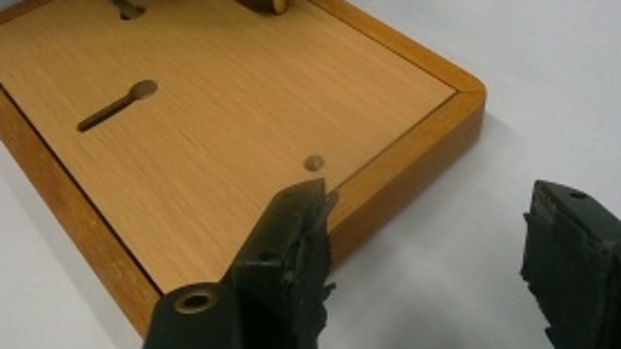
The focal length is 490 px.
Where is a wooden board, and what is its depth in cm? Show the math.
Pixel: (303, 94)
Opposite edges: (54, 213), (349, 5)
Apparent size = √((349 - 54)² + (213 - 5)²) = 361 px
Real size ≈ 11.8 cm
Distance = focal length × real size / apparent size = 490 × 11.8 / 361 = 16.0 cm
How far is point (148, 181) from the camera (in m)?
0.138
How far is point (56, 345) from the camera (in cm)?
13.4
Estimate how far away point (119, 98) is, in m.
0.158
